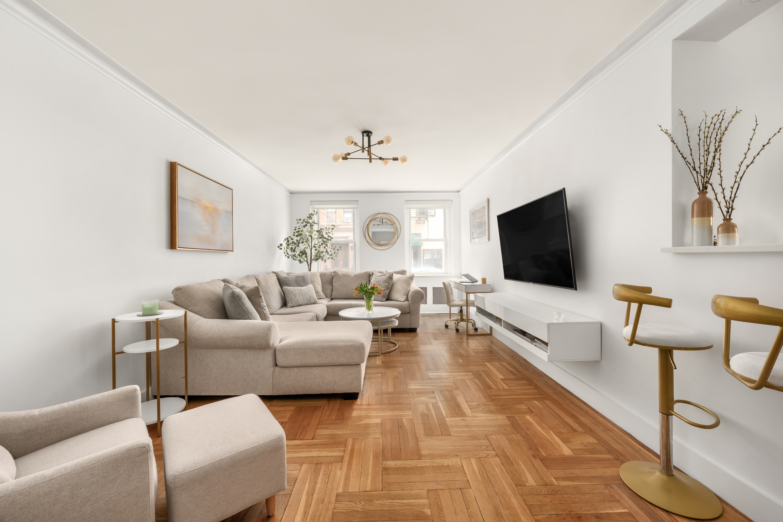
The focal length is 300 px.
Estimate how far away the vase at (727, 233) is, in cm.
153.7
